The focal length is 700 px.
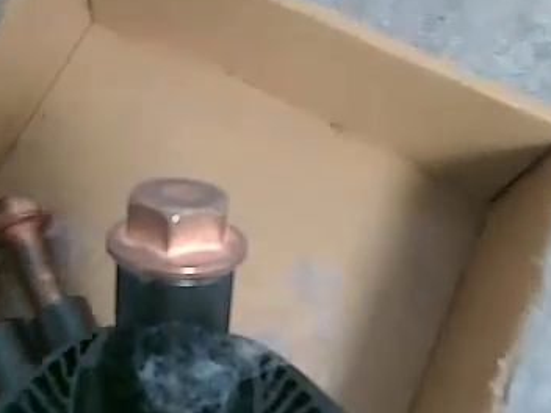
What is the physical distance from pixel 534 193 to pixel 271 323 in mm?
85

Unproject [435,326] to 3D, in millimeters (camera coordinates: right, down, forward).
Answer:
(49, 37, 221)

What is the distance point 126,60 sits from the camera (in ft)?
0.779

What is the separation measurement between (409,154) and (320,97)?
0.115 feet

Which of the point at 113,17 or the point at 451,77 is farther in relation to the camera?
the point at 113,17

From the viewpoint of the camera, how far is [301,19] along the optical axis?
0.200 m

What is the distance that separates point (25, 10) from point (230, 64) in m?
0.070

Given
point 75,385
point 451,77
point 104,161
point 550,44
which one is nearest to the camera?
point 75,385

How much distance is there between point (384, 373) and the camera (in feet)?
0.702

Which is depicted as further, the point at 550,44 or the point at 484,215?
the point at 550,44

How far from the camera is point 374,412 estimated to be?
21.0 cm

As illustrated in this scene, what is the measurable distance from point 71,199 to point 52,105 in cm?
3.3

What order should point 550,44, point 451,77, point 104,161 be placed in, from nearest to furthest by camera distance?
point 451,77, point 104,161, point 550,44

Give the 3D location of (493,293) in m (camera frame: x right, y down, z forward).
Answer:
(0.060, 0.024, 0.203)

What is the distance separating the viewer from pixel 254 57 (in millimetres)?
226

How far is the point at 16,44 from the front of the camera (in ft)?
0.640

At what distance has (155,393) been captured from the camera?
0.103 meters

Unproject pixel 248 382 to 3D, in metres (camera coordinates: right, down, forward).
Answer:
(-0.004, 0.027, 0.110)

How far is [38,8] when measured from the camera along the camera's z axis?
19.9 cm

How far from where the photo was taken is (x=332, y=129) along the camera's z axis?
0.241 meters

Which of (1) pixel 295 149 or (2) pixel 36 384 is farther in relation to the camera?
(1) pixel 295 149

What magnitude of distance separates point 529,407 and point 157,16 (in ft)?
0.547

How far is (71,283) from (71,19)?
0.084 metres
